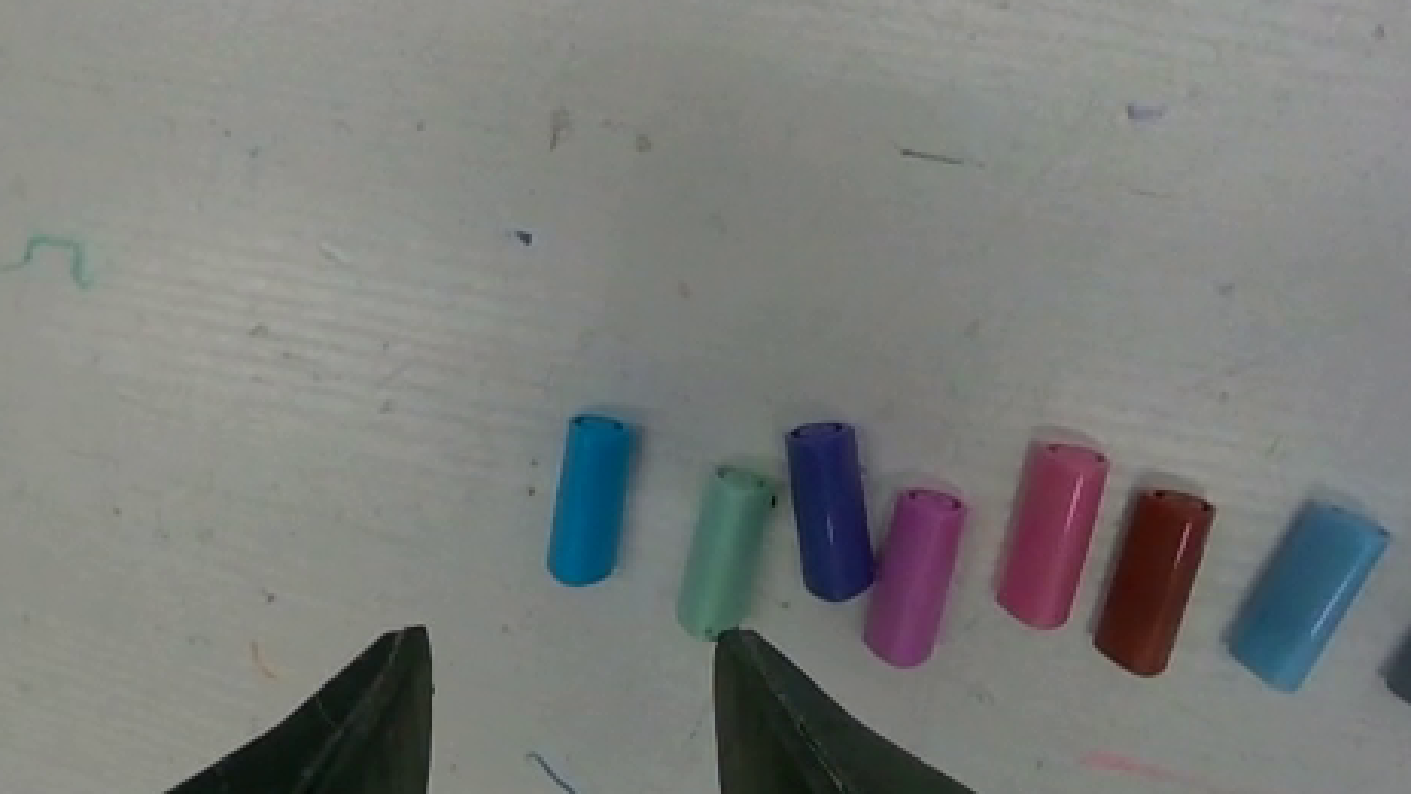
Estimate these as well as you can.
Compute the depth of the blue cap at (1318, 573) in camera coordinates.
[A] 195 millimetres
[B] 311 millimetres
A
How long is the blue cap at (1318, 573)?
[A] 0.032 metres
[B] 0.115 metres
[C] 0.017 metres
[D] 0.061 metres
A
